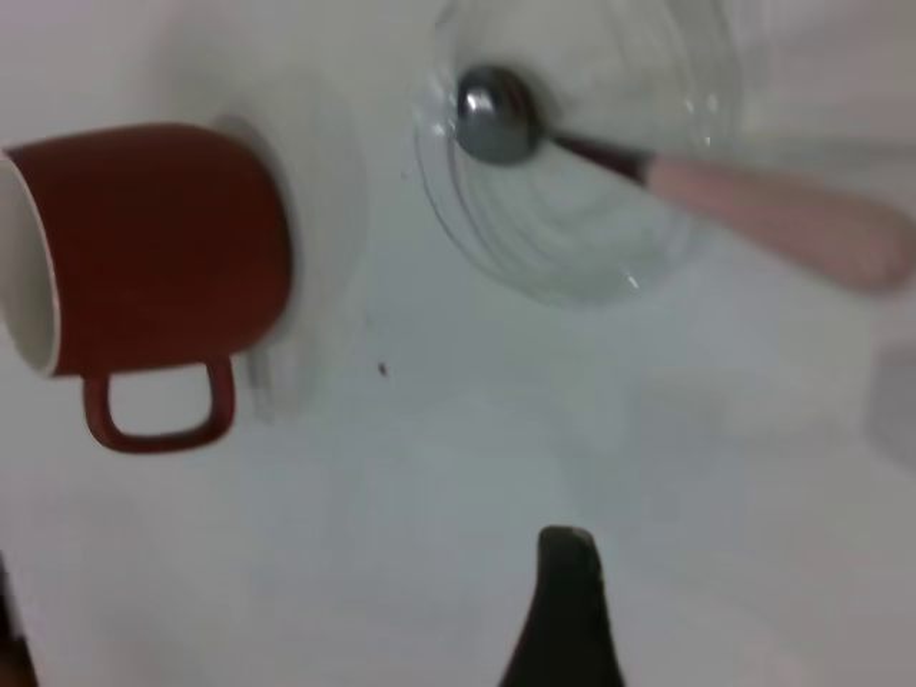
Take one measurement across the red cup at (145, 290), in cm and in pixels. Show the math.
True span ≈ 12.2 cm
Opposite edges: (145, 126), (145, 452)
Span in pixels = 452 - 126 = 326 px
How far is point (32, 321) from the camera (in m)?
0.329
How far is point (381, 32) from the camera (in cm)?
27.1
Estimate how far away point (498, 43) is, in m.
0.237
